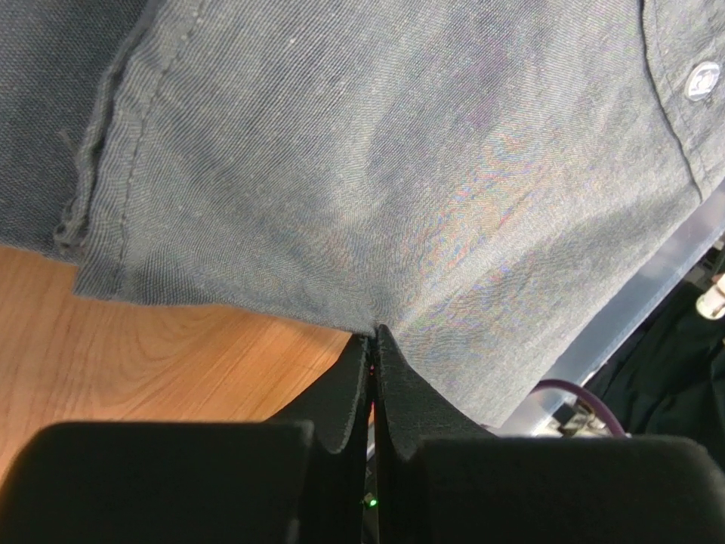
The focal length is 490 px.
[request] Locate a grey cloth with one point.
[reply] (x=396, y=171)
